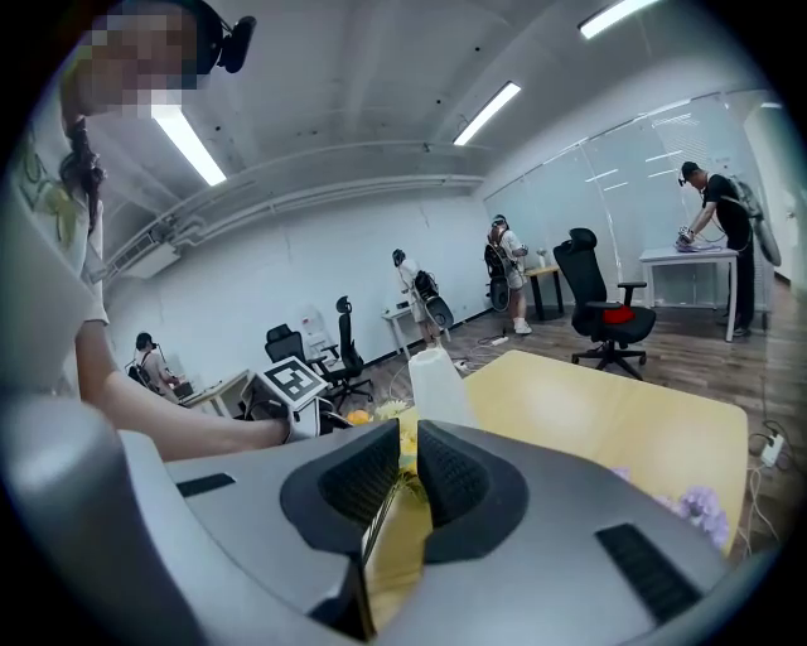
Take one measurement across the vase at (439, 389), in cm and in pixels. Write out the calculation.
Actual size ≈ 6.1 cm
Endpoints: (413, 398), (465, 381)
Size in the image = sqrt((465 - 413)^2 + (398 - 381)^2) = 55 px
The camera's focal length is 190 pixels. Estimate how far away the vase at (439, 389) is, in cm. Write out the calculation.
Distance from the camera = focal length * actual size / size in the image = 190 * 6.1 / 55 = 21.1 cm
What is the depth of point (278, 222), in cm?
259.2
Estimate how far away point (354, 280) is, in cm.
307.5
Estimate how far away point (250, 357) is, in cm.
252.9
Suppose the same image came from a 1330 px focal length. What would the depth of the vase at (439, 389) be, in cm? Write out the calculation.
Distance from the camera = focal length * actual size / size in the image = 1330 * 6.1 / 55 = 147.5 cm
